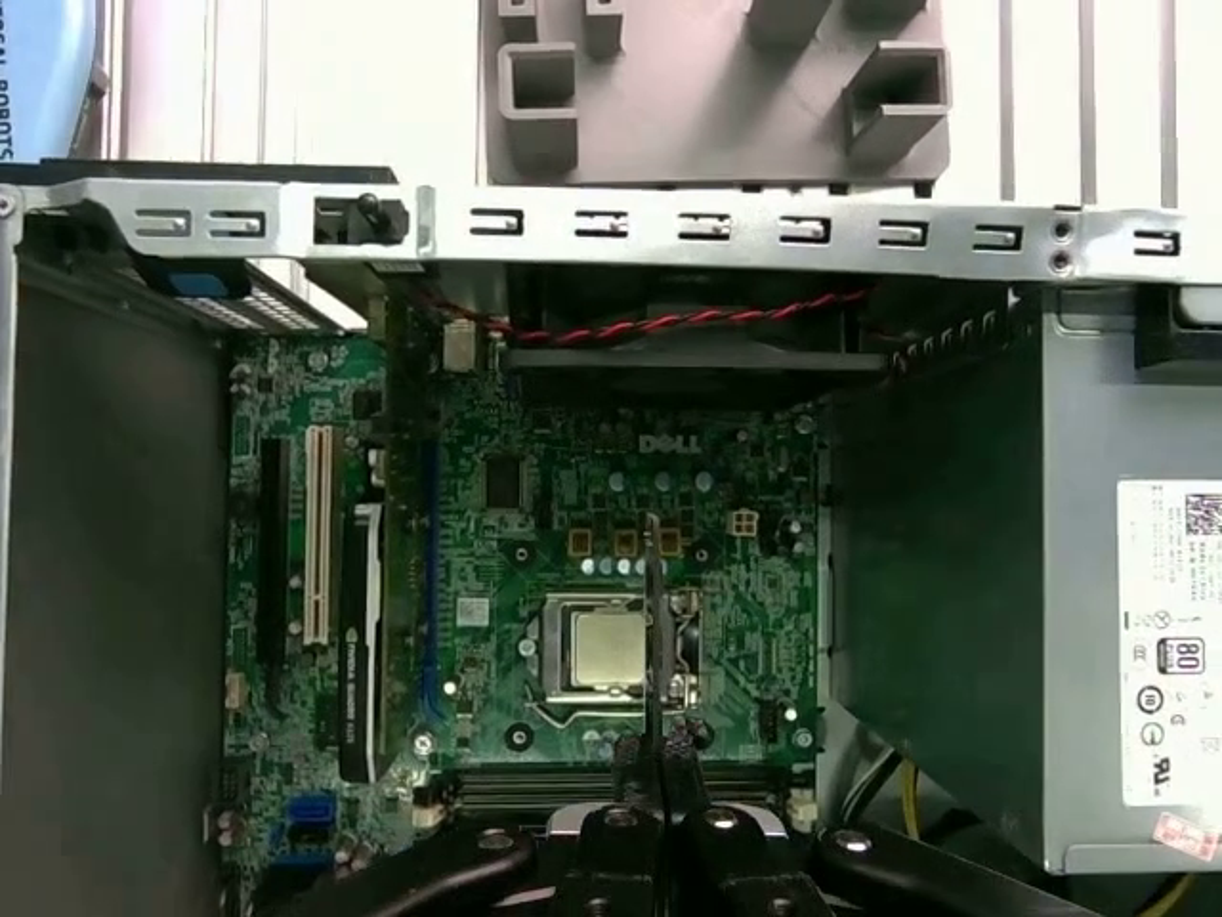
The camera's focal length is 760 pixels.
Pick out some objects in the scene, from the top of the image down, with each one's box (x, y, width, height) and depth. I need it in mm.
1. gray plastic fixture: [496, 42, 83, 134], 291 mm
2. gray plastic fixture: [842, 42, 107, 124], 318 mm
3. green motherboard: [216, 323, 603, 562], 305 mm

